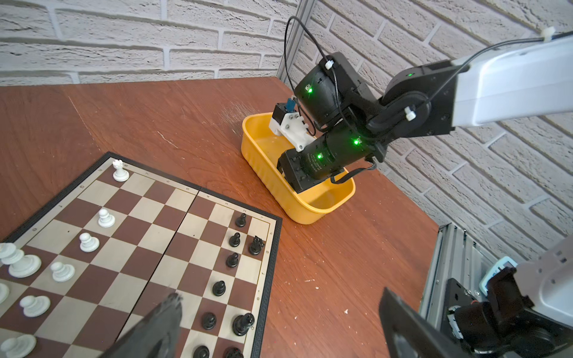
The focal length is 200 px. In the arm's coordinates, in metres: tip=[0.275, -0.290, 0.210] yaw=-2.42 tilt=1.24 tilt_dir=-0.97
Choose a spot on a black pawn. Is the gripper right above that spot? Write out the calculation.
Black pawn: pixel (219, 287)
Going straight down, the gripper lands at: (221, 355)
Offset right in the picture ≈ -0.016 m
Offset up in the picture ≈ 0.057 m
Picture right, in the arm's axes = (cos(yaw), sin(yaw)) = (cos(-2.42), sin(-2.42)) = (-0.751, -0.661)
Picture up, in the arm's axes = (-sin(yaw), cos(yaw)) = (0.661, -0.751)
Move = offset right × picture right + offset up × picture up = -0.016 × (-0.751, -0.661) + 0.057 × (0.661, -0.751) = (0.050, -0.032) m
Goal = tip + move = (0.275, -0.290) + (0.050, -0.032) = (0.325, -0.322) m
Length of the move = √(0.050² + (-0.032)²) = 0.059 m
Lined up (within 0.02 m)? 0.059 ≥ 0.02, so no
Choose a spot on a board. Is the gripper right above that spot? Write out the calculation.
Board: pixel (164, 250)
Going straight down, the gripper lands at: (221, 355)
Offset right in the picture ≈ -0.093 m
Offset up in the picture ≈ 0.096 m
Picture right, in the arm's axes = (cos(yaw), sin(yaw)) = (cos(-2.42), sin(-2.42)) = (-0.751, -0.661)
Picture up, in the arm's axes = (-sin(yaw), cos(yaw)) = (0.661, -0.751)
Move = offset right × picture right + offset up × picture up = -0.093 × (-0.751, -0.661) + 0.096 × (0.661, -0.751) = (0.133, -0.011) m
Goal = tip + move = (0.275, -0.290) + (0.133, -0.011) = (0.408, -0.301) m
Length of the move = √(0.133² + (-0.011)²) = 0.133 m
Lined up (within 0.02 m)? 0.133 ≥ 0.02, so no
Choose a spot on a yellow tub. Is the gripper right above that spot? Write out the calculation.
Yellow tub: pixel (307, 205)
Going straight down, the gripper lands at: (221, 355)
Offset right in the picture ≈ 0.100 m
Offset up in the picture ≈ 0.181 m
Picture right, in the arm's axes = (cos(yaw), sin(yaw)) = (cos(-2.42), sin(-2.42)) = (-0.751, -0.661)
Picture up, in the arm's axes = (-sin(yaw), cos(yaw)) = (0.661, -0.751)
Move = offset right × picture right + offset up × picture up = 0.100 × (-0.751, -0.661) + 0.181 × (0.661, -0.751) = (0.045, -0.202) m
Goal = tip + move = (0.275, -0.290) + (0.045, -0.202) = (0.320, -0.492) m
Length of the move = √(0.045² + (-0.202)²) = 0.207 m
Lined up (within 0.02 m)? 0.207 ≥ 0.02, so no
